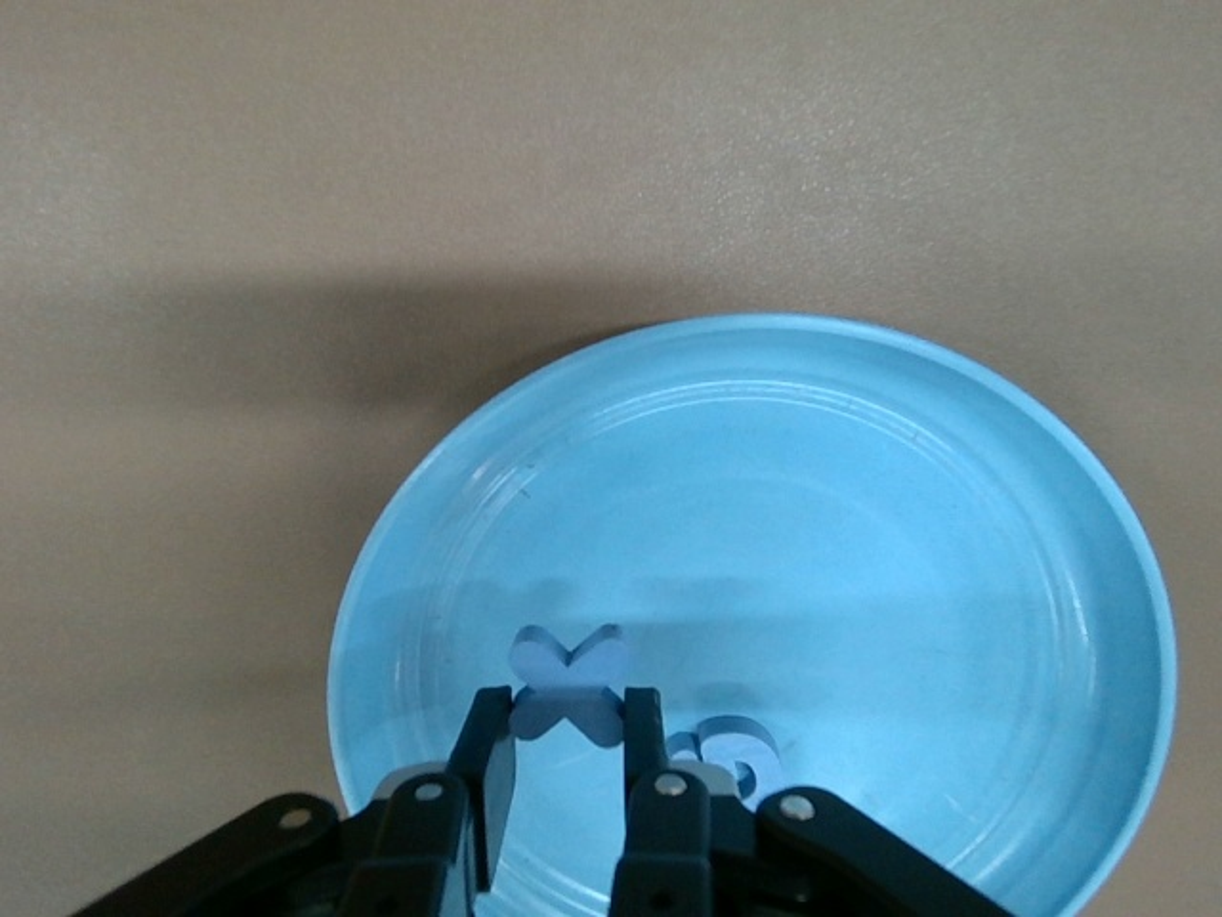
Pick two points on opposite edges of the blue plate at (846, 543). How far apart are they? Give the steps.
Real span ≈ 17.9 cm
Edges: (374, 529), (1174, 656)
Apparent span = √((1174 − 374)² + (656 − 529)²) = 810 px
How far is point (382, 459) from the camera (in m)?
0.184
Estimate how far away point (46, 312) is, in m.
0.176
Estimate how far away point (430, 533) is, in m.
0.170
